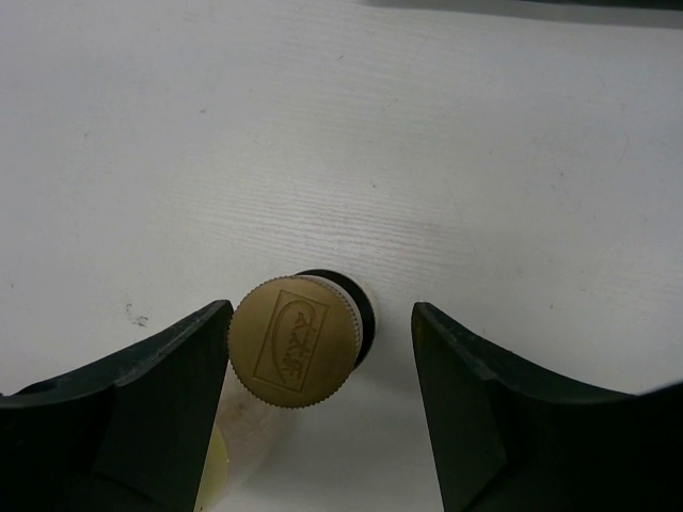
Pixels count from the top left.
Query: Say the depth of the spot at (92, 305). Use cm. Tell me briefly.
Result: The depth at the spot at (92, 305) is 24.4 centimeters.
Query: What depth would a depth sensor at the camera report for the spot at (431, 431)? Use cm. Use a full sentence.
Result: Seen from the camera, the spot at (431, 431) lies at a depth of 12.3 centimeters.
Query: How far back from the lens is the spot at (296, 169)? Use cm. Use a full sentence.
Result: From where the picture was taken, the spot at (296, 169) is about 24.4 centimeters away.
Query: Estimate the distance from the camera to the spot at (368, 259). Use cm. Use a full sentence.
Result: Relative to the camera, the spot at (368, 259) sits at a depth of 23.7 centimeters.
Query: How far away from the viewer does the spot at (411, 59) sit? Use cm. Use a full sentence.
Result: The distance from the camera to the spot at (411, 59) comes out to 24.5 centimeters.
